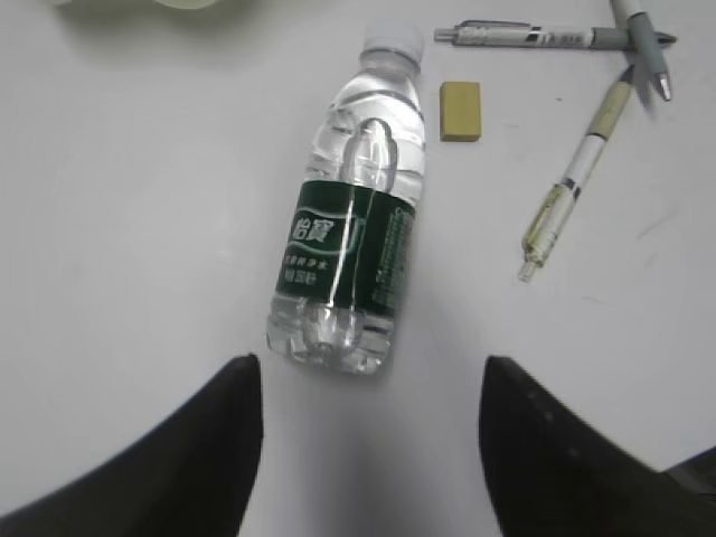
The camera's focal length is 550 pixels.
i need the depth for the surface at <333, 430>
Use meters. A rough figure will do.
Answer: 0.28 m from the camera.
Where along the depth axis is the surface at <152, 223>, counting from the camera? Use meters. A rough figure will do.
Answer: 0.28 m or so.
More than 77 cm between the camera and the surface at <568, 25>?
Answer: no
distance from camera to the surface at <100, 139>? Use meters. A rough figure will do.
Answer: The camera is 0.29 m from the surface at <100, 139>.
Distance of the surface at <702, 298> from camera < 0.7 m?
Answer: yes
